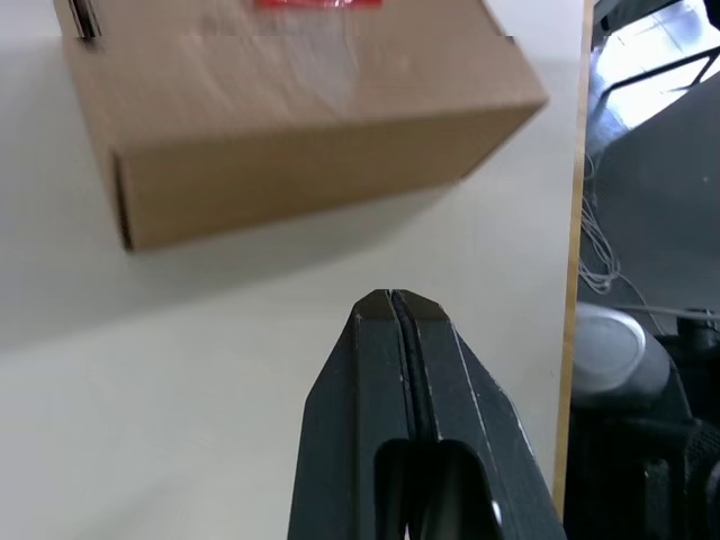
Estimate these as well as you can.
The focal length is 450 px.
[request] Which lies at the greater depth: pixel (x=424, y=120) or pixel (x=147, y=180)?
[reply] pixel (x=424, y=120)
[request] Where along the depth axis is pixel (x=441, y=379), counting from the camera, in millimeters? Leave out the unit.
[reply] 63
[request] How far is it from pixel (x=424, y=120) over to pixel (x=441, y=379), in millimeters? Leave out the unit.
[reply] 105
